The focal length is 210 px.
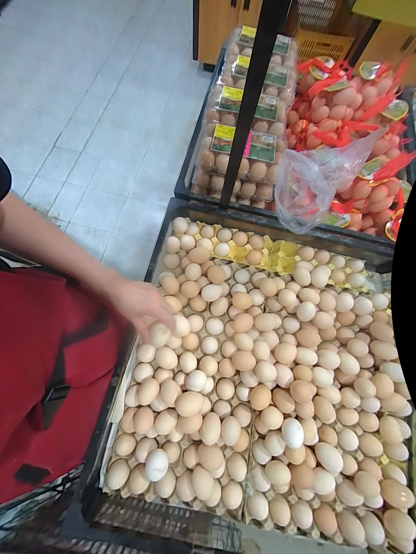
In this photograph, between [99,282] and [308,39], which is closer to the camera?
[99,282]

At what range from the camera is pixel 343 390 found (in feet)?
1.641

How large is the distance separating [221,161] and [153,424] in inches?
24.69

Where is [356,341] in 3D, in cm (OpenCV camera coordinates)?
(36.5, 15.8, 51.4)

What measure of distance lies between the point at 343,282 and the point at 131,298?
0.562m

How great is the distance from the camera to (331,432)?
18.69 inches

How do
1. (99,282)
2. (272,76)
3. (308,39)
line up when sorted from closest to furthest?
1. (99,282)
2. (272,76)
3. (308,39)

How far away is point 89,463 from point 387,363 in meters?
0.686

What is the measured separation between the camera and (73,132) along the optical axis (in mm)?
1548

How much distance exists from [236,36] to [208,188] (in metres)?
0.482

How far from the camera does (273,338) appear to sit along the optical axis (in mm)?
514

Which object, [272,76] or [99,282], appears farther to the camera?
[272,76]

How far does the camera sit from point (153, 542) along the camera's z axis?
369 mm

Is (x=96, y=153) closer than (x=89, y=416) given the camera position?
No

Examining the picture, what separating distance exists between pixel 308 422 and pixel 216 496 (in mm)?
242

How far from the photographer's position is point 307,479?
1.384 feet

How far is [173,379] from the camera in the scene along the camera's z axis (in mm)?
479

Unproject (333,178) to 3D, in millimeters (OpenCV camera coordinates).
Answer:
(283, -223, 470)

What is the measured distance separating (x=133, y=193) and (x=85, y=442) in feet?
4.861

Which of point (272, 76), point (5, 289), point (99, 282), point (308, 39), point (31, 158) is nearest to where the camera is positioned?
point (5, 289)

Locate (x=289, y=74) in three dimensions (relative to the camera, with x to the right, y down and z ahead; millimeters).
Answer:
(236, -587, 605)

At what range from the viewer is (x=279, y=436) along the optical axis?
0.443 meters

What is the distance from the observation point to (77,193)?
148.4cm
